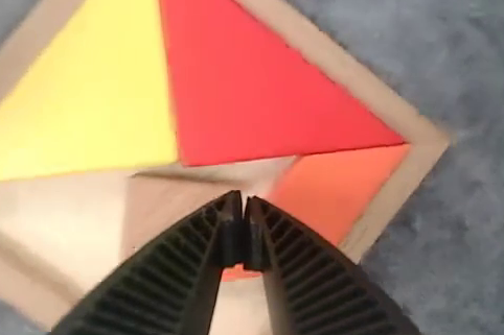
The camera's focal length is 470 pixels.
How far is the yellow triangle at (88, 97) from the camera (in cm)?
13.4
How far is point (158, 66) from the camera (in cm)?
13.8
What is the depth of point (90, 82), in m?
0.14
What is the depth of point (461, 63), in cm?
15.7
